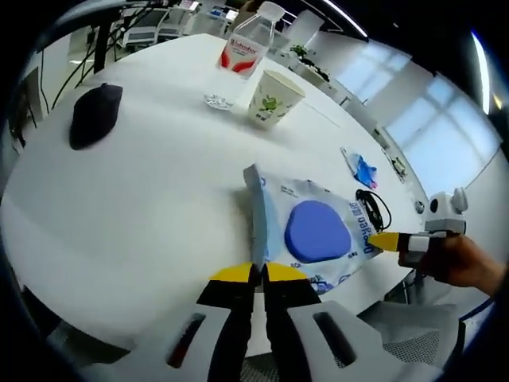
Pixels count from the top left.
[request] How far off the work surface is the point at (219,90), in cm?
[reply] 3.0
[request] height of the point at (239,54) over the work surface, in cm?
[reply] 9.1
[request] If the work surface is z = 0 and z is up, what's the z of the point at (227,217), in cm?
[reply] 0.0
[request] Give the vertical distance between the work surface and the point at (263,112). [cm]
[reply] 2.8
